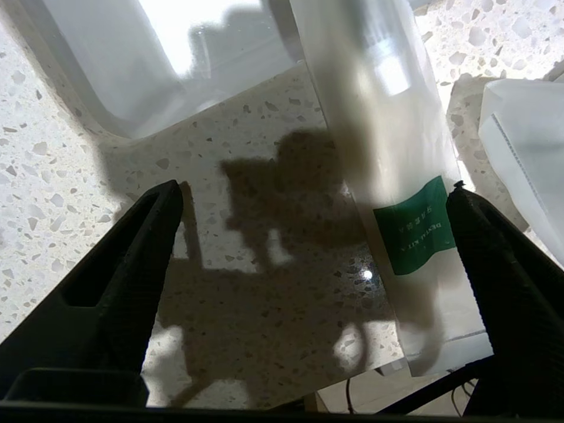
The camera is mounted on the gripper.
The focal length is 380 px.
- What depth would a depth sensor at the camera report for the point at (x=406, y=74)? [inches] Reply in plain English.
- The depth of the point at (x=406, y=74) is 4.5in.
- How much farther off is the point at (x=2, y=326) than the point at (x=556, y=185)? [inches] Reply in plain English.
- In this image, the point at (x=2, y=326) is behind the point at (x=556, y=185) by roughly 1.6in.
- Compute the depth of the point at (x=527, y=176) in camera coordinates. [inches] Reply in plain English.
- Looking through the camera, the point at (x=527, y=176) is about 4.4in away.
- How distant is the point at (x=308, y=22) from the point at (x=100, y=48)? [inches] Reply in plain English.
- The point at (x=308, y=22) lies at a distance from the point at (x=100, y=48) of about 2.6in.
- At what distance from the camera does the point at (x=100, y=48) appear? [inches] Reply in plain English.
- The camera is separated from the point at (x=100, y=48) by 4.8in.
